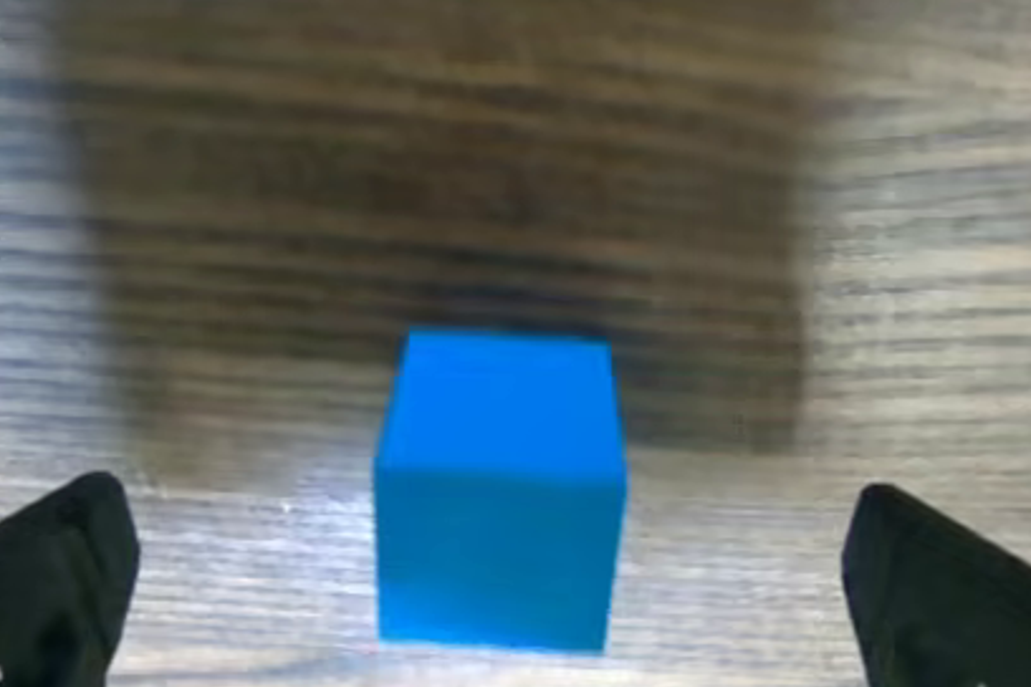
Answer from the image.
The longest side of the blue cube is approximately four centimetres.
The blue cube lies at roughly eight centimetres from the camera.
